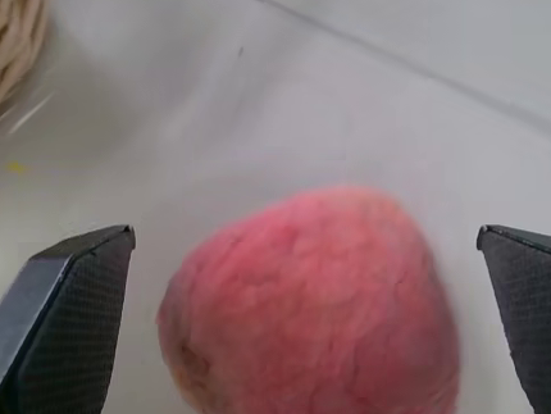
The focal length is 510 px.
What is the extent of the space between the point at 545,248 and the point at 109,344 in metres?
0.07

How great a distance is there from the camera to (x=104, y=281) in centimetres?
8.2

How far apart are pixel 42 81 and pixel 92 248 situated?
0.14 m

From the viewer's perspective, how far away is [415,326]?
0.309 feet

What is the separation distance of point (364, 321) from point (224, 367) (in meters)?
0.03

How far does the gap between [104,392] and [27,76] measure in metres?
0.16

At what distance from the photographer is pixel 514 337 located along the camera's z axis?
8.9cm

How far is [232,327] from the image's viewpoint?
0.278 ft

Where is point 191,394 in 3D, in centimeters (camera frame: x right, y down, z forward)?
(-1.5, 3.4, 9.1)

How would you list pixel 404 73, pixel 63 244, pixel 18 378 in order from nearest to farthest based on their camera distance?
pixel 18 378
pixel 63 244
pixel 404 73

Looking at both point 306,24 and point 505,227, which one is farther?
point 306,24

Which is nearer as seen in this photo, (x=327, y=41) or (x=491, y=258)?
(x=491, y=258)

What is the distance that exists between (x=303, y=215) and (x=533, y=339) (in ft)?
0.15

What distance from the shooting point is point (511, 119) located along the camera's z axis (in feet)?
0.70

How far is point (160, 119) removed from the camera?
7.42 inches

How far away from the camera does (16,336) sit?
6.0 centimetres

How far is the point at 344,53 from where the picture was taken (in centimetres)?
22.4

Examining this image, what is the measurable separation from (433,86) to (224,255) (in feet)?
0.52

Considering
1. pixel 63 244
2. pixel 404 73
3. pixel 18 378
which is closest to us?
pixel 18 378

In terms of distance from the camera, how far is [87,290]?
0.08 meters

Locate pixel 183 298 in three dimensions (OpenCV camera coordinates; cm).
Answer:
(-1.7, 1.7, 9.2)

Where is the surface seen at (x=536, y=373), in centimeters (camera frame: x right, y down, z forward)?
(4.2, 2.7, 8.2)

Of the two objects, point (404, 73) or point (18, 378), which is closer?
point (18, 378)
